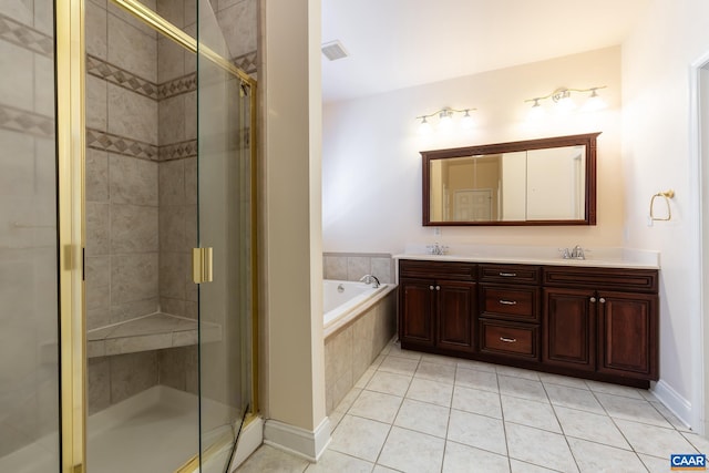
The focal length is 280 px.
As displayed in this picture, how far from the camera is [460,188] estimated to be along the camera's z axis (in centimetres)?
284

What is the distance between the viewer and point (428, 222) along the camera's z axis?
2.94 meters

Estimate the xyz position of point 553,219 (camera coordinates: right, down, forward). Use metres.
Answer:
(1.78, -0.15, 2.53)

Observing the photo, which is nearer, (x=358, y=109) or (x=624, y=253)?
(x=624, y=253)

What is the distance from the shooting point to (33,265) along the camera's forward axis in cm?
88

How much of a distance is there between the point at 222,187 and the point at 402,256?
5.97 ft

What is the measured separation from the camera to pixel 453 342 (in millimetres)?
2447

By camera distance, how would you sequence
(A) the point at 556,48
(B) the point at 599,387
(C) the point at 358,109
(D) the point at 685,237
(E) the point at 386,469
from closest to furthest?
(E) the point at 386,469 < (D) the point at 685,237 < (B) the point at 599,387 < (A) the point at 556,48 < (C) the point at 358,109

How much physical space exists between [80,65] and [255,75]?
2.61 feet

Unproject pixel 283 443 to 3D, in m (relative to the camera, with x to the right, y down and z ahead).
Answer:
(-0.36, 1.05, 1.43)

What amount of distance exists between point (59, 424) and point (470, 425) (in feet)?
5.78

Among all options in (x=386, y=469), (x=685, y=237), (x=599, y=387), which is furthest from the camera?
(x=599, y=387)

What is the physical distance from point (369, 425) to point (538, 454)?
0.84 meters

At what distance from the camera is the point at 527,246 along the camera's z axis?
2619mm

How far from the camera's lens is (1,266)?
911 mm

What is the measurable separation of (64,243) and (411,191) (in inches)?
107

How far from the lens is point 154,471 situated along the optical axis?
1320 mm

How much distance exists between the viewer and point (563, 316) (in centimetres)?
214

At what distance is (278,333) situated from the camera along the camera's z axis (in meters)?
1.44

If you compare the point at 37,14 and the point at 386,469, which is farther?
the point at 386,469

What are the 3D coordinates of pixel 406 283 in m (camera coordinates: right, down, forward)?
(0.48, 0.43, 2.63)

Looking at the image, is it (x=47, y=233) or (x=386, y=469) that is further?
(x=386, y=469)

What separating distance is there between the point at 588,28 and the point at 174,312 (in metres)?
3.67
